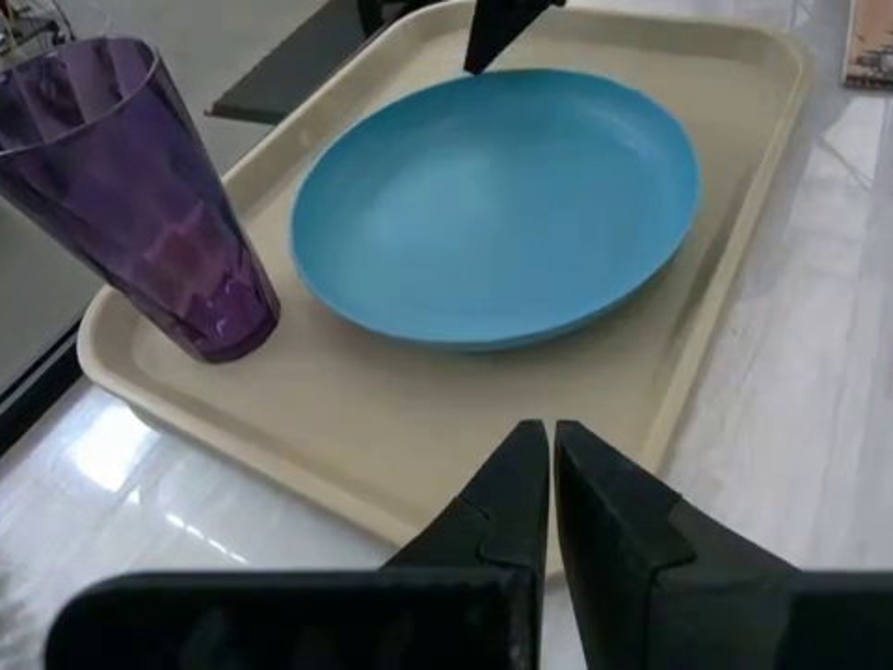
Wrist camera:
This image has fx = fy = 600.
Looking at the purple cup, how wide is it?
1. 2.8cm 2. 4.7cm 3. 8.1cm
3
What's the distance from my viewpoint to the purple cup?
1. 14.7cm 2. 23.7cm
2
